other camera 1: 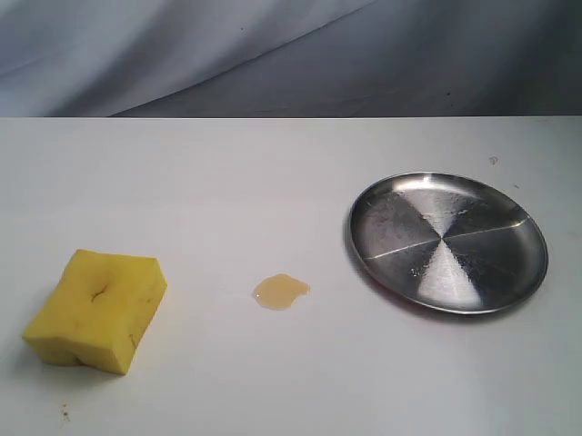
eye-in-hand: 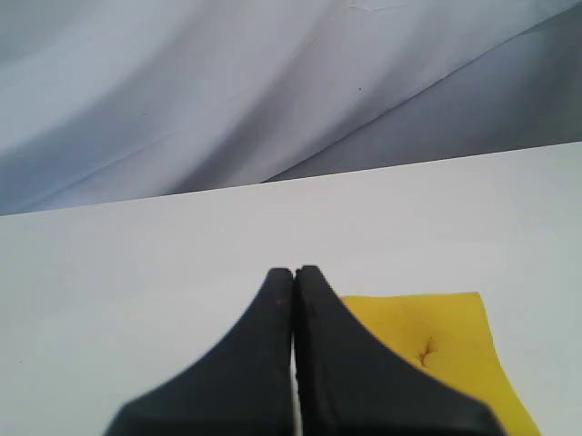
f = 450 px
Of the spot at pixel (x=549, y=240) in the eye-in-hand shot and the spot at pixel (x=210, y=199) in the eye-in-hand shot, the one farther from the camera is the spot at pixel (x=210, y=199) in the eye-in-hand shot.
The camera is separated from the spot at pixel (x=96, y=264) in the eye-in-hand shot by 49.5 cm.
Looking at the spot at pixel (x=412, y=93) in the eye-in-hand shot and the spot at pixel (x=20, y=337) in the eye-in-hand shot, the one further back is the spot at pixel (x=412, y=93) in the eye-in-hand shot.
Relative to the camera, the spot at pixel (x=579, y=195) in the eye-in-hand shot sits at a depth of 50.3 cm.
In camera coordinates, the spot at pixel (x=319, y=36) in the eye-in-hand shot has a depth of 85.9 cm.
